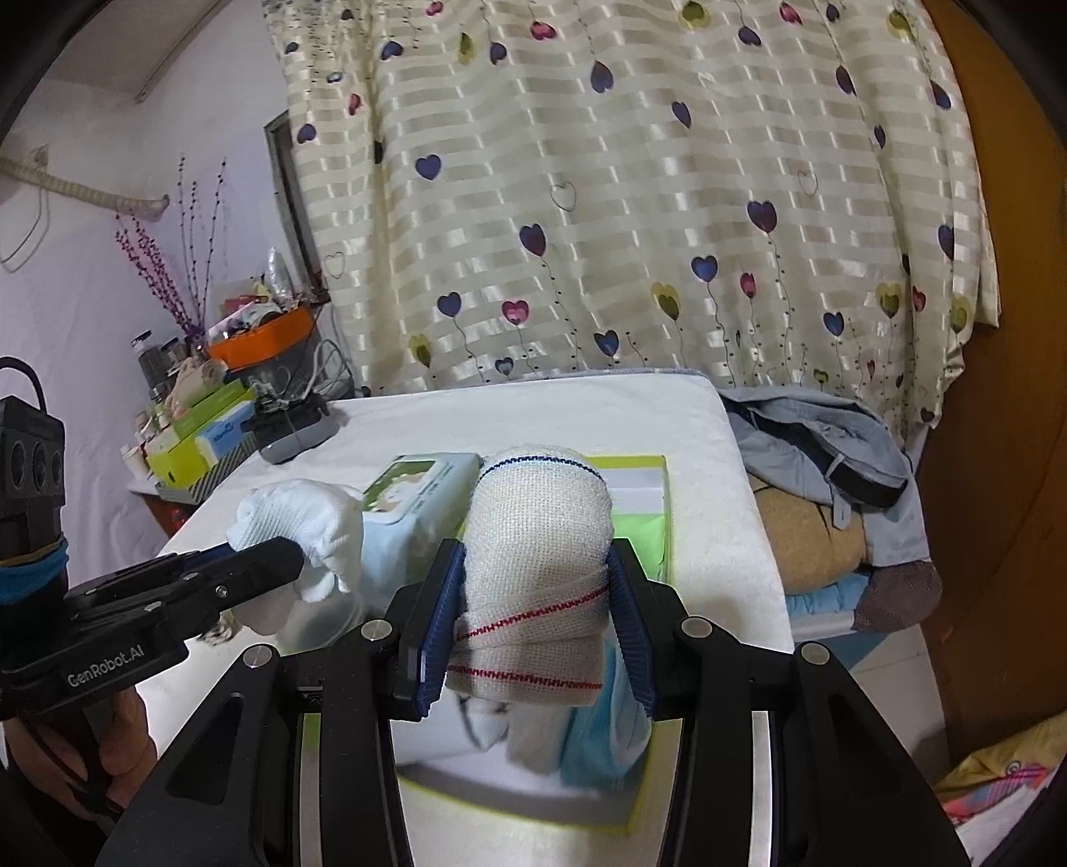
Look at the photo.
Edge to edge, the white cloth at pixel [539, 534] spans 3.8 centimeters.
